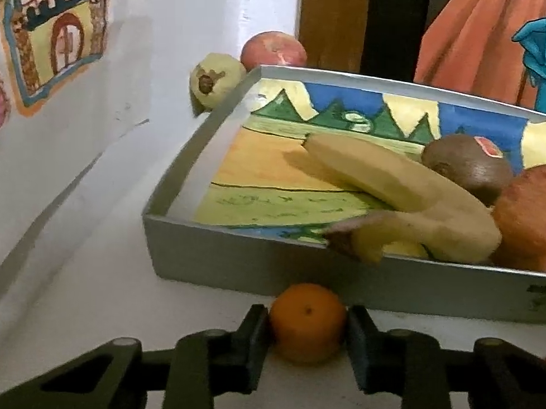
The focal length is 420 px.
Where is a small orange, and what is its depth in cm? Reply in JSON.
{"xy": [307, 316], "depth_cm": 14.2}
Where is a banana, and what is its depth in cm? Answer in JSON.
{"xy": [441, 215], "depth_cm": 15.4}
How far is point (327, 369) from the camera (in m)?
0.154
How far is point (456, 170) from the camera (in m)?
0.227
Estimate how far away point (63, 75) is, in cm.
15.6
